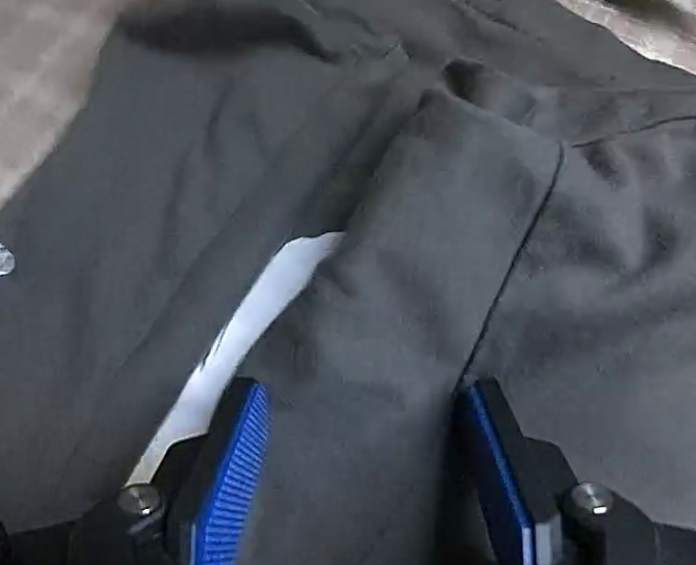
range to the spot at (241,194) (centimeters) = 14.4
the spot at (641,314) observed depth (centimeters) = 11.4
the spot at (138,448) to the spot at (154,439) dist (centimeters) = 0.5
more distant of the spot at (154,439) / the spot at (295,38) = spot at (295,38)
